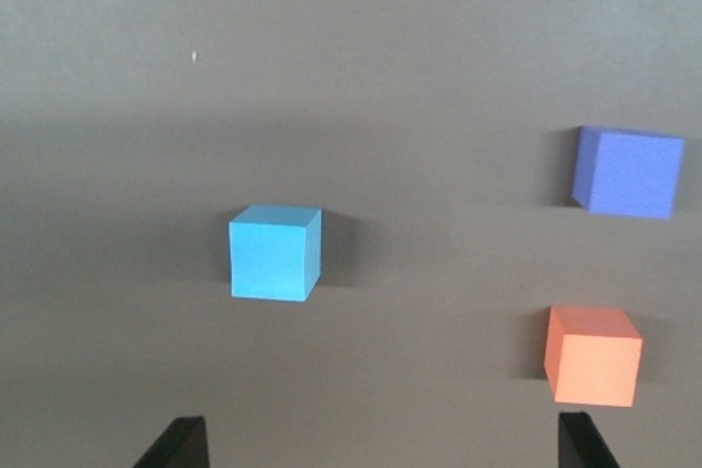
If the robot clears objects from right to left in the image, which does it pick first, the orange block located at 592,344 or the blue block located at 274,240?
the orange block

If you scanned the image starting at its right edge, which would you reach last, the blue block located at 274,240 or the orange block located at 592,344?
the blue block

